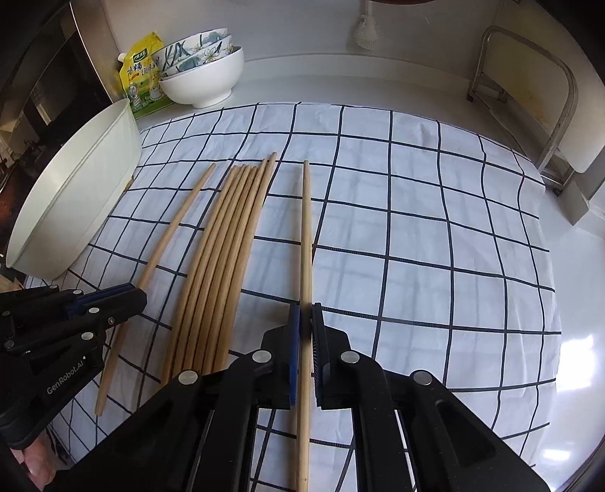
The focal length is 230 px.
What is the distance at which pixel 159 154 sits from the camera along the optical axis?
0.228 meters

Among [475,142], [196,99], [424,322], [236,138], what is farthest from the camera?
[196,99]

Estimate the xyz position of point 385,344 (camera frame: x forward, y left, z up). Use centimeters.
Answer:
(11.9, -4.6, -4.8)

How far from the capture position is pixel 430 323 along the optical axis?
0.120m

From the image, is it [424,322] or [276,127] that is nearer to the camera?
[424,322]

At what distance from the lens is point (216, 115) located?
0.733 feet

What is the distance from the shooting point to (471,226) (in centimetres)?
14.5

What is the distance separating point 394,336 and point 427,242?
0.069m

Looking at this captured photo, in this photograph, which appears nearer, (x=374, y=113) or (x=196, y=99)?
(x=374, y=113)

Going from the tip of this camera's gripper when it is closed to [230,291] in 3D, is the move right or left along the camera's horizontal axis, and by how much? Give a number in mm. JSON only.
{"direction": "left", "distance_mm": 47}

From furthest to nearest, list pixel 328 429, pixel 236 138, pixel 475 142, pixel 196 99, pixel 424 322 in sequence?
pixel 196 99
pixel 236 138
pixel 475 142
pixel 424 322
pixel 328 429

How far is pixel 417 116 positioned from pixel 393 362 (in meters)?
0.207

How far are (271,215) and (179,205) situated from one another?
89mm

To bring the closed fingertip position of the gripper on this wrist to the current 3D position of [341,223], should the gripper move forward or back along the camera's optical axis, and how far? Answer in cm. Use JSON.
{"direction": "forward", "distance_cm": 2.8}

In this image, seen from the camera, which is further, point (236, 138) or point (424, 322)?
point (236, 138)

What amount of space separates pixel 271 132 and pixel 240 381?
0.217 metres

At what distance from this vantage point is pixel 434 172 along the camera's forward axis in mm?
171

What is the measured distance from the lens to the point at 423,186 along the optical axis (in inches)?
6.55

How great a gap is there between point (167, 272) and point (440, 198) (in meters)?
0.219

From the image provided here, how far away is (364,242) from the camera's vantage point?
14.9cm

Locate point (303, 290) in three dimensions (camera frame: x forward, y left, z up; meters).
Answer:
(0.133, 0.000, -0.018)

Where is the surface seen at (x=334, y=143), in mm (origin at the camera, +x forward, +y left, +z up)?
(192, -28, 104)

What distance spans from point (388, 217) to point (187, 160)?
0.206 m

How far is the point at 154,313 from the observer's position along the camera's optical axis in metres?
0.138

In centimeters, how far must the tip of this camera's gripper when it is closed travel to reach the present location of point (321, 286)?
2.4

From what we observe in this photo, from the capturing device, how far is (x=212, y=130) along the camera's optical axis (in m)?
0.219

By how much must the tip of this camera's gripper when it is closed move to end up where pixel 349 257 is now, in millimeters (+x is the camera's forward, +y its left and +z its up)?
(16, -28, 37)
